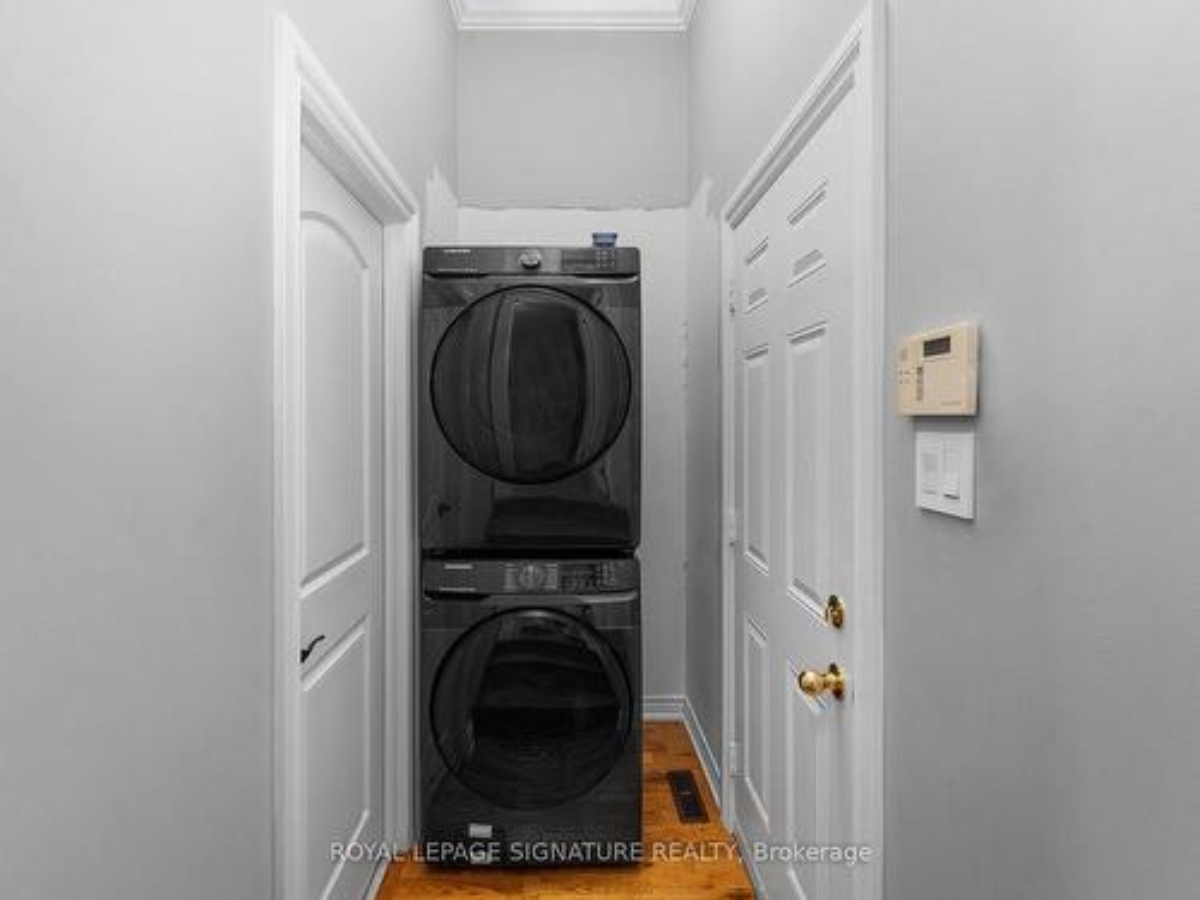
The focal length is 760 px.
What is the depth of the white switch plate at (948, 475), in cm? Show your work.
Opposite edges: (945, 431), (945, 515)
Physical span ≈ 11.0 cm
Apparent span = 515 − 431 = 84 px
Distance from the camera = focal length × physical span / apparent span = 760 × 11.0 / 84 = 99.5 cm
